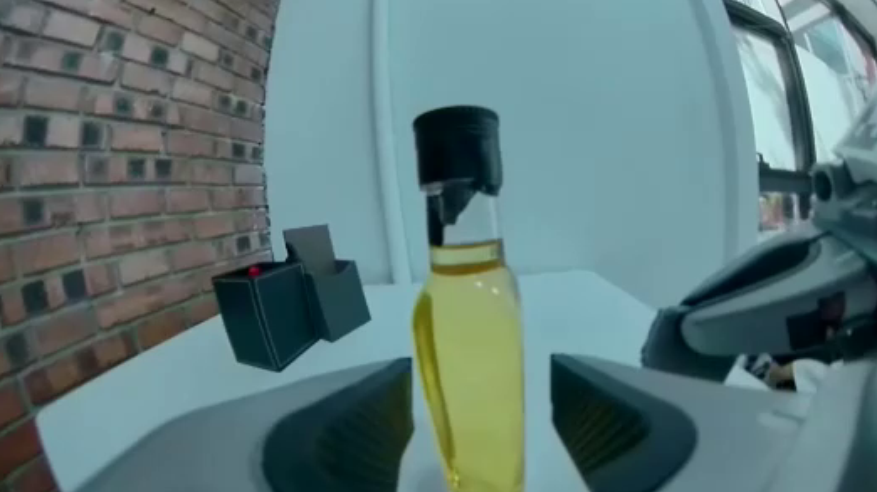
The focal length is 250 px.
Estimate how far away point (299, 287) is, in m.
0.29
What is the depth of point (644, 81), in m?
0.48
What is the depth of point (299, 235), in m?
0.33
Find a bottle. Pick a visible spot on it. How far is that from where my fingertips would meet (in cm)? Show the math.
Where the fingertips would meet: at (489, 348), depth ≈ 11.0 cm
Bottle: at (467, 346), depth ≈ 8.1 cm
Forward = object depth - fingertip depth = 8.1 - 11.0 = -2.9 cm
Right of the fingertips ≈ -0.9 cm
Down from the fingertips ≈ -1.5 cm
Distance = √(forward² + right² + down²) = √((-2.9)² + (-0.9)² + (-1.5)²) = 3.4 cm
